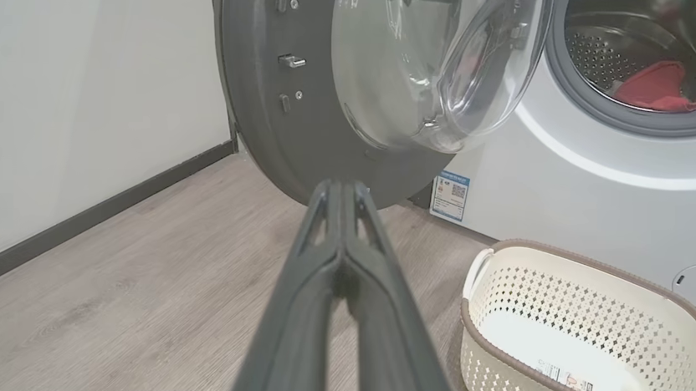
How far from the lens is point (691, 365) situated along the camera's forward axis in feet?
1.720

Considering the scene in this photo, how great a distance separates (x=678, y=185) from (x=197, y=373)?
77.9 cm

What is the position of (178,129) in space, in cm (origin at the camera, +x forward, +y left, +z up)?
(102.9, 42.8, 16.7)

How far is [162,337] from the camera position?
2.330 ft

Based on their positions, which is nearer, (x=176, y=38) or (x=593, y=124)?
(x=593, y=124)

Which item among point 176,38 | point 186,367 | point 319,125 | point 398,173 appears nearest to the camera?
point 319,125

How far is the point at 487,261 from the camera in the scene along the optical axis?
633 mm

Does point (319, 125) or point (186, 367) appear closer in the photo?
point (319, 125)

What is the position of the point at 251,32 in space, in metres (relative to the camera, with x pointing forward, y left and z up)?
(0.299, 0.073, 0.124)

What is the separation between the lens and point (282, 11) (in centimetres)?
30.1

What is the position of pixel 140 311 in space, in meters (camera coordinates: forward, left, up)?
(0.754, 0.367, -0.203)

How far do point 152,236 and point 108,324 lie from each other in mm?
226

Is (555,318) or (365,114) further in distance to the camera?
(555,318)

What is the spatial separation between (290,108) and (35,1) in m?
0.650

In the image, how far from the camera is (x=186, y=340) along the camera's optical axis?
0.706 m

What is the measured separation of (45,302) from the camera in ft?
2.533

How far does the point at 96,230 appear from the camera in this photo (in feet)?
3.083

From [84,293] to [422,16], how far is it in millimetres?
787

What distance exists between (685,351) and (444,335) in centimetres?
32.5

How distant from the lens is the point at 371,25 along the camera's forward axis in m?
0.343

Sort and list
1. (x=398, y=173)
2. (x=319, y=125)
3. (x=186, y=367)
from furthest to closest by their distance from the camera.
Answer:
(x=186, y=367), (x=398, y=173), (x=319, y=125)

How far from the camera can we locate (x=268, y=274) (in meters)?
0.817

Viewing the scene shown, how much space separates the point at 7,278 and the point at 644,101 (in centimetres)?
123.1
